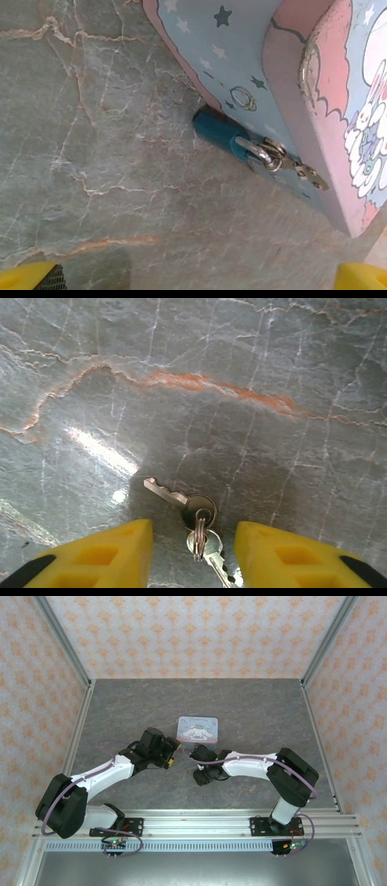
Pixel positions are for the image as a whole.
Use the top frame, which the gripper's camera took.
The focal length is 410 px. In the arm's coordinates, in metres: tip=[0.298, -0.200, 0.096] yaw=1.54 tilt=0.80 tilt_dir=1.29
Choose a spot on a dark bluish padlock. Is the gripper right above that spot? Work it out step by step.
Dark bluish padlock: pixel (222, 133)
Going straight down, the gripper lands at: (24, 130)
Gap right in the image: about 0.078 m
Gap up in the image: about -0.033 m
Image right, in the arm's axes = (cos(yaw), sin(yaw)) = (cos(1.54), sin(1.54)) = (0.031, 1.000)
Image up, in the arm's axes = (-sin(yaw), cos(yaw)) = (-1.000, 0.031)
Move = gap right * image right + gap up * image up = 0.078 * (0.031, 1.000) + (-0.033) * (-1.000, 0.031) = (0.035, 0.077) m
Goal = tip + move = (0.298, -0.200) + (0.035, 0.077) = (0.333, -0.123) m
Length of the move = sqrt(0.035^2 + 0.077^2) = 0.085 m
Lined up (within 0.02 m)? 0.085 >= 0.02, so no
